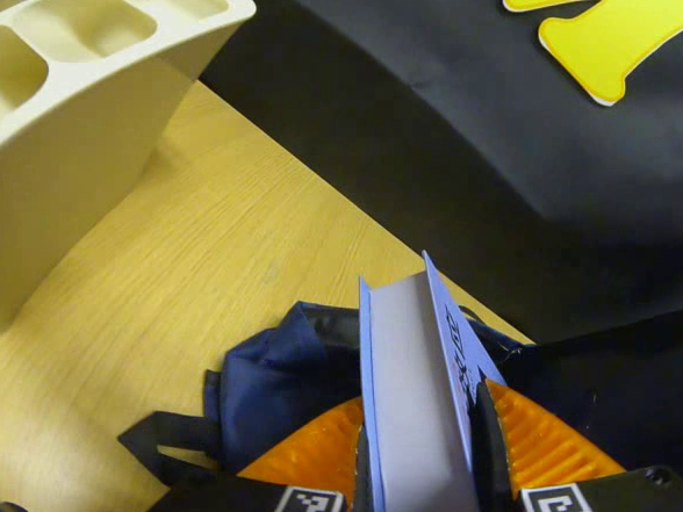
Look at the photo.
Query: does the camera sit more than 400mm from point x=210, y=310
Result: no
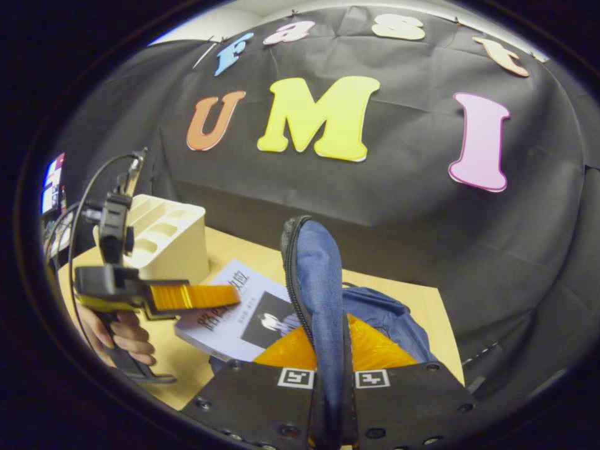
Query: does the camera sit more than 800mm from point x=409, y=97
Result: no
